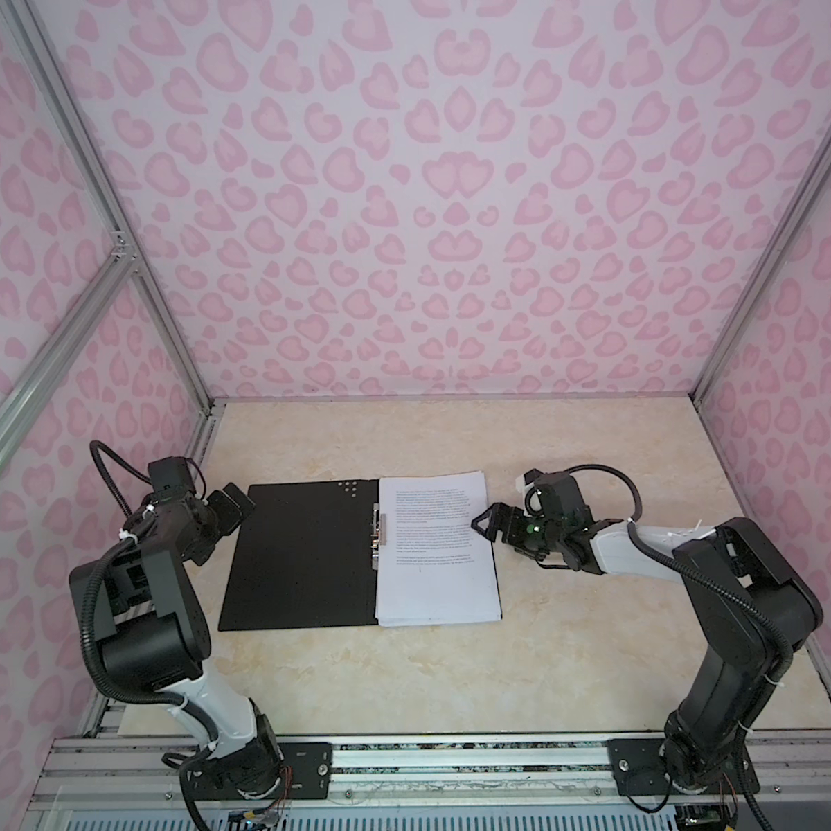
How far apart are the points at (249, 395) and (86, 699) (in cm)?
68.7
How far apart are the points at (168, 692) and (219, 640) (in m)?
0.382
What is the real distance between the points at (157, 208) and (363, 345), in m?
0.457
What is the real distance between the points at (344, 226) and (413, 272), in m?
0.158
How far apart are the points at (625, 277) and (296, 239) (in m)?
0.643
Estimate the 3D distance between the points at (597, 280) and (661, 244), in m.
0.128
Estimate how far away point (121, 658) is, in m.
0.467
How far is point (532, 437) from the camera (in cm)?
115.9
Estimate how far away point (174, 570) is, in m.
0.497
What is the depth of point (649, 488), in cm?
107.0
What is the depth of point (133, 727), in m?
0.798
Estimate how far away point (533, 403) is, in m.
1.226
